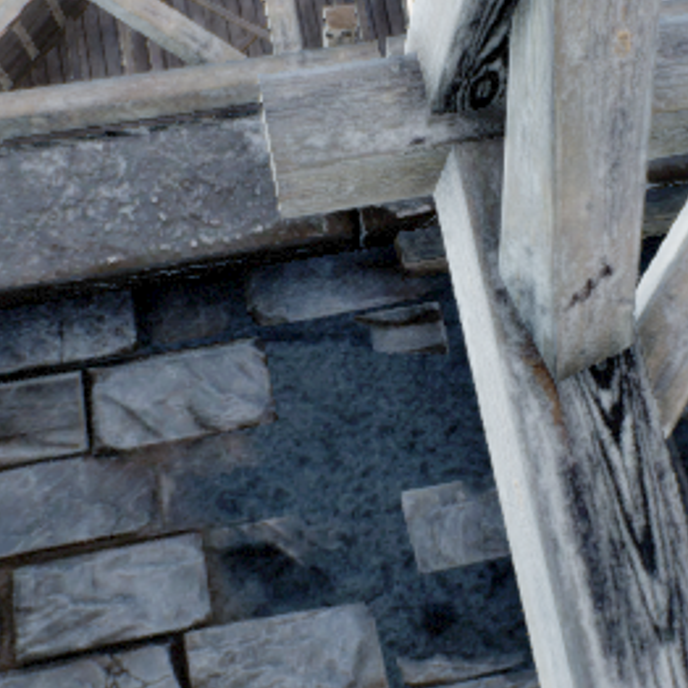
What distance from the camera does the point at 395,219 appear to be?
7.46 feet

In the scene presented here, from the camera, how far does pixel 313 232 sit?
7.42 feet

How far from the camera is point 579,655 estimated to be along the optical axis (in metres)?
1.38

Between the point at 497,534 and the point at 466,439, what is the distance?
0.26 m

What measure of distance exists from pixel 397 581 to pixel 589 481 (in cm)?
86

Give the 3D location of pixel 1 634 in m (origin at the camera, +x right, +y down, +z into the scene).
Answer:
(-0.84, 0.71, 2.12)

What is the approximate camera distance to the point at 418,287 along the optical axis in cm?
243

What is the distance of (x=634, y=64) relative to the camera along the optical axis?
1153mm

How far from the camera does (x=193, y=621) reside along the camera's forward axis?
2126 millimetres

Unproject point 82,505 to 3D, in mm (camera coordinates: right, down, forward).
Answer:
(-671, 419, 2224)

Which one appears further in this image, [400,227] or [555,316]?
[400,227]

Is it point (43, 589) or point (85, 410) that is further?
point (85, 410)

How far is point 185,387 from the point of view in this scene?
2331mm

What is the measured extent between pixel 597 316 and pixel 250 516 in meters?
1.16

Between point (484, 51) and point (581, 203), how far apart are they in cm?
30

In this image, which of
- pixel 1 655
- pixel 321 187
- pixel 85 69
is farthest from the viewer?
pixel 85 69

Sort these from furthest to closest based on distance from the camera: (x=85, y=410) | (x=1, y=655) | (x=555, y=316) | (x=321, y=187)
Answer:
1. (x=85, y=410)
2. (x=1, y=655)
3. (x=321, y=187)
4. (x=555, y=316)

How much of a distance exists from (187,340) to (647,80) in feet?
5.01

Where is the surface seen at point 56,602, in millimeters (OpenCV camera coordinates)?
(-711, 646, 2143)

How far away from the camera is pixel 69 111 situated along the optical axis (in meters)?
2.37

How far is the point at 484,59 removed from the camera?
136 cm

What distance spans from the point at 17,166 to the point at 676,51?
5.41 ft
